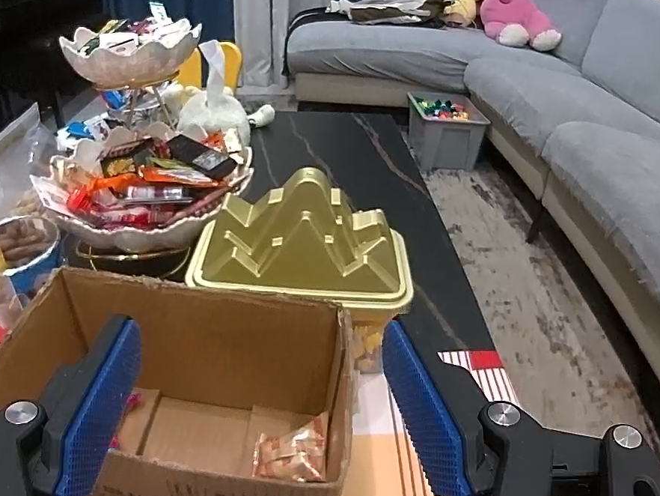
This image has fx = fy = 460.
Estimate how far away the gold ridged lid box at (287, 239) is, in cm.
42.5
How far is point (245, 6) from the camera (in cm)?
243.3
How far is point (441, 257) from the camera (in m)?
0.602
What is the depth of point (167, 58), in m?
0.556
